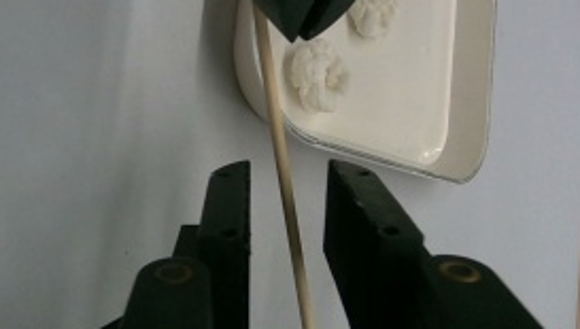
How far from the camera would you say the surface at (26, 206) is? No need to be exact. 101 millimeters
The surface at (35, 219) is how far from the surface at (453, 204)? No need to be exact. 203 millimeters
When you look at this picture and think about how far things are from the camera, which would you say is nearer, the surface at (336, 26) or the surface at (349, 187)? The surface at (349, 187)
